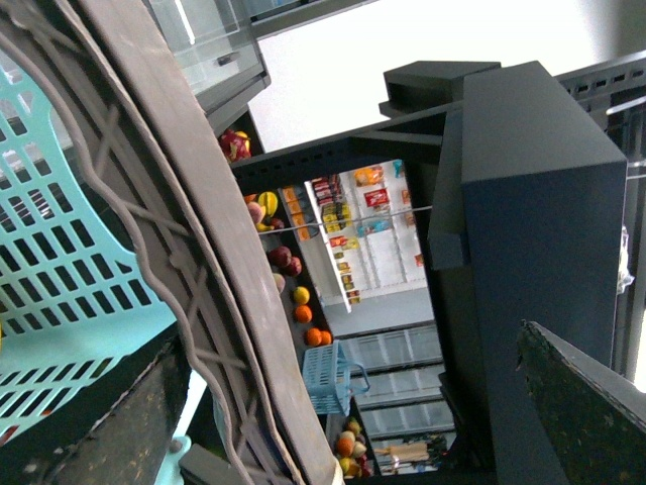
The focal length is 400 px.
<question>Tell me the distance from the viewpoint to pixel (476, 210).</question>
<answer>29.8 cm</answer>
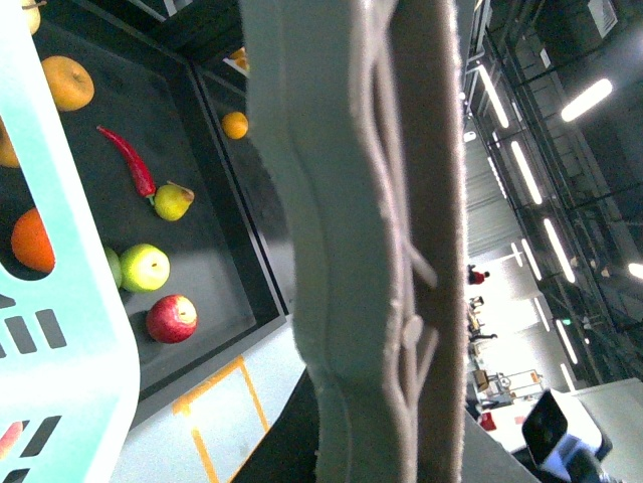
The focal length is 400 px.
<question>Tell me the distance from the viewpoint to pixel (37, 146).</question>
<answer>18.5 cm</answer>
